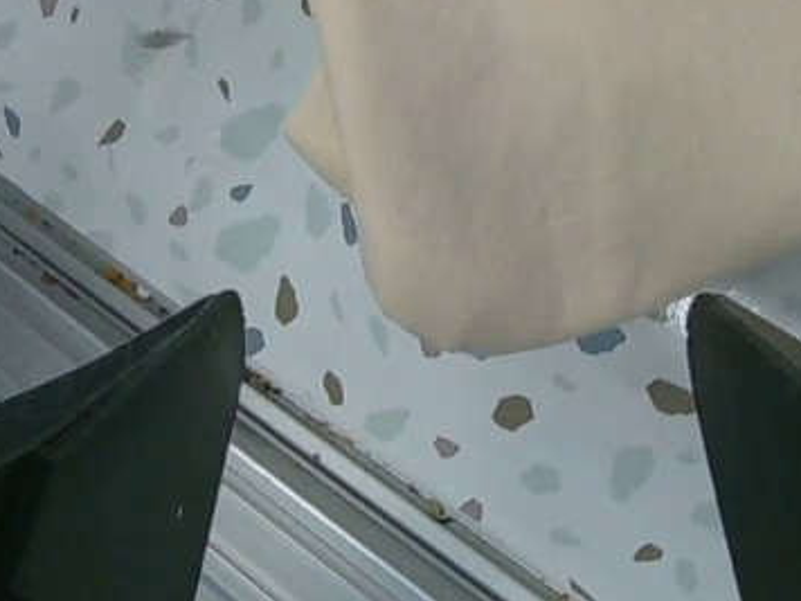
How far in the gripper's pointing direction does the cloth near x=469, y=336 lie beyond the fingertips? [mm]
31 millimeters
